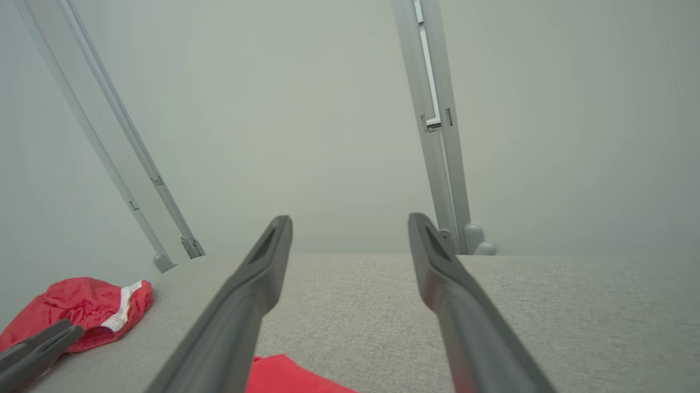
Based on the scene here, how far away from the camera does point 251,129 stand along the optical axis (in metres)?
0.803

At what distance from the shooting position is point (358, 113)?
0.656 meters

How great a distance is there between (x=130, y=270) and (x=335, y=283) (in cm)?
95.1

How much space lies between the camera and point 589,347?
0.221m

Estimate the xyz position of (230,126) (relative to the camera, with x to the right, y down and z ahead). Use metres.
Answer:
(-0.341, -0.199, 0.829)

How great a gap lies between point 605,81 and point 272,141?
2.274 feet

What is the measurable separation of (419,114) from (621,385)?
0.509m

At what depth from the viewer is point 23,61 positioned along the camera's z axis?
29.95 inches

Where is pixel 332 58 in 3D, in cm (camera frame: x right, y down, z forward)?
(-3.5, -29.2, 62.5)

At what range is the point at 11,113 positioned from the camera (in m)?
0.735

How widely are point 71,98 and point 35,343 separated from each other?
39.22 inches

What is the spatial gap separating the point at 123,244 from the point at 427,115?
1.049 m

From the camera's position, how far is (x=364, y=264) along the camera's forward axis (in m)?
0.425

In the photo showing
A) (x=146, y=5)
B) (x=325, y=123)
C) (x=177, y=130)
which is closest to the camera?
(x=325, y=123)

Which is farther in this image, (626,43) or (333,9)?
(333,9)

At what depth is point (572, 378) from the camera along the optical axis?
20.3 centimetres

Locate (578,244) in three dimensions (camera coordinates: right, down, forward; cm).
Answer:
(45.6, 9.6, 59.0)

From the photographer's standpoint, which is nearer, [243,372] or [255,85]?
[243,372]

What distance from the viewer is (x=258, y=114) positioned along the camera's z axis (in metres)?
0.772

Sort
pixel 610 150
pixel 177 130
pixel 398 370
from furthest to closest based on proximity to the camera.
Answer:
pixel 177 130 > pixel 610 150 > pixel 398 370

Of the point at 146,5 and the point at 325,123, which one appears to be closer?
the point at 325,123

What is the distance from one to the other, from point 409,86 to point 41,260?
1086 mm

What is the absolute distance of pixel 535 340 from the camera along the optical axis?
0.239 metres
